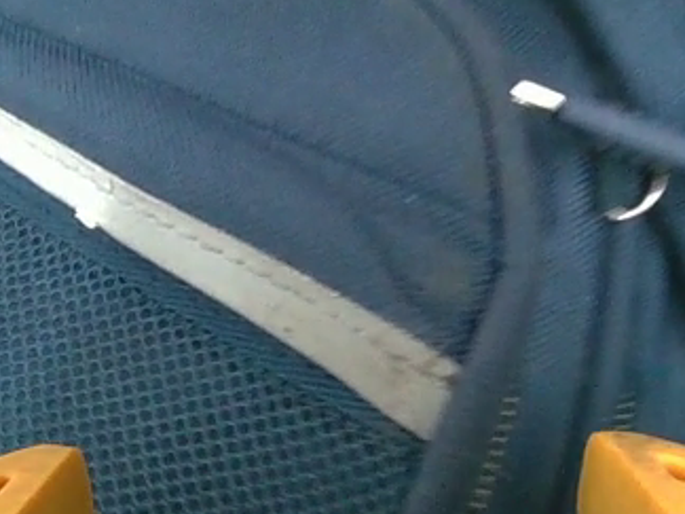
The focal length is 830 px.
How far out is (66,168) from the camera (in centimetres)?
12.8

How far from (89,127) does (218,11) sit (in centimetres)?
2.8

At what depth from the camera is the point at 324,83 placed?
0.402 ft

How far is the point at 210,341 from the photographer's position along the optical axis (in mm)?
119

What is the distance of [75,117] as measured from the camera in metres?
0.13

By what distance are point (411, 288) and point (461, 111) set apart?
0.088ft

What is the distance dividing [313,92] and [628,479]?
0.226 feet

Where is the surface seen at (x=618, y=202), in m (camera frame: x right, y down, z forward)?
(0.040, -0.008, 0.121)

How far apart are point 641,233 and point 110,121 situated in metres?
0.08

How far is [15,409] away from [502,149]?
0.08 metres

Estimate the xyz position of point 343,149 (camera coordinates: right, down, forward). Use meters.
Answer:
(0.000, -0.016, 0.120)

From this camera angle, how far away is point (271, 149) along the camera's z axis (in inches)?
4.76

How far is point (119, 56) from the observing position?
131 millimetres

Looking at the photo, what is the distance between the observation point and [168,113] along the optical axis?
0.412 feet

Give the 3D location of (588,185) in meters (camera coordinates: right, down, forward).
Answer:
(0.036, -0.011, 0.121)

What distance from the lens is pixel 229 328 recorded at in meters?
0.12

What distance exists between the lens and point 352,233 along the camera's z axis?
0.383 feet

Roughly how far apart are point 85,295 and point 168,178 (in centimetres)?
2.3
